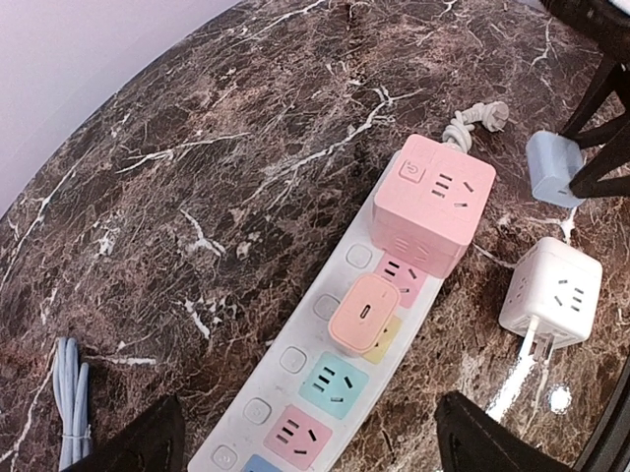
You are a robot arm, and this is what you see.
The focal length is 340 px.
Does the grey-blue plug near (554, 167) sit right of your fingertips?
Yes.
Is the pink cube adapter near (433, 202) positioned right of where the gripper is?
Yes.
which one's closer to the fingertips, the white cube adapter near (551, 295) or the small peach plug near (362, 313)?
small peach plug
